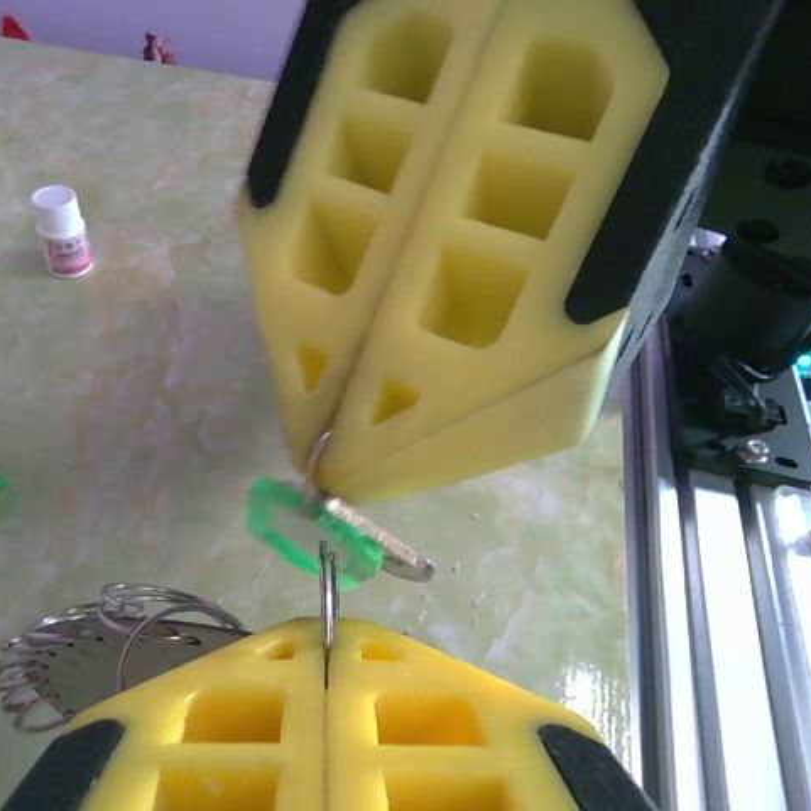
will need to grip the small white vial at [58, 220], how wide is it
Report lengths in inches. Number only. 1.1
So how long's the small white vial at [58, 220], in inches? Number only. 2.2
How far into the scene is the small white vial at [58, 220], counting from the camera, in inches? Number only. 15.5
